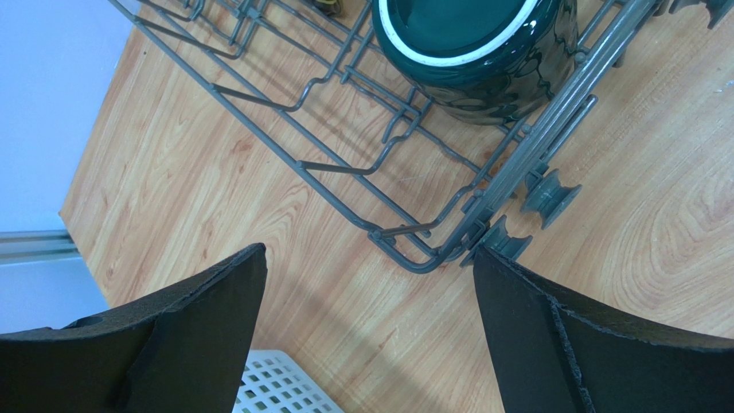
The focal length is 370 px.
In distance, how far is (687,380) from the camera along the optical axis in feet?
0.166

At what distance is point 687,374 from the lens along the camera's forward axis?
5.0cm

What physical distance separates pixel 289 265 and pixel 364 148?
0.119m

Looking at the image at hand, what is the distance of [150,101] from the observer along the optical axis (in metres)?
0.413

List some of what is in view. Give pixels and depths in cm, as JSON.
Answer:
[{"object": "mug", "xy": [473, 42], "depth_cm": 14.8}]

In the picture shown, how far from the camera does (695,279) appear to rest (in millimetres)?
185

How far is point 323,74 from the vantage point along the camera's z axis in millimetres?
297

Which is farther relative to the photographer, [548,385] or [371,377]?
[371,377]

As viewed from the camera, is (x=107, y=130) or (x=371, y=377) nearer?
(x=371, y=377)

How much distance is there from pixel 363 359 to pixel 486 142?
180mm

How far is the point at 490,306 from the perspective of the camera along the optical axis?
0.128 meters

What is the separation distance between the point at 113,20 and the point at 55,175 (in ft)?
0.723

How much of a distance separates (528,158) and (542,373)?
0.079 metres

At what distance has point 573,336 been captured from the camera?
0.249 feet

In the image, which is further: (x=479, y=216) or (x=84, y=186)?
(x=84, y=186)

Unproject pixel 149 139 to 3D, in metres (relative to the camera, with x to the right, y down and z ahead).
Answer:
(-0.250, -0.080, 0.414)

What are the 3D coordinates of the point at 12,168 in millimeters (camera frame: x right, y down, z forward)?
(-436, -50, 447)

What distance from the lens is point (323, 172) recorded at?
0.298 metres
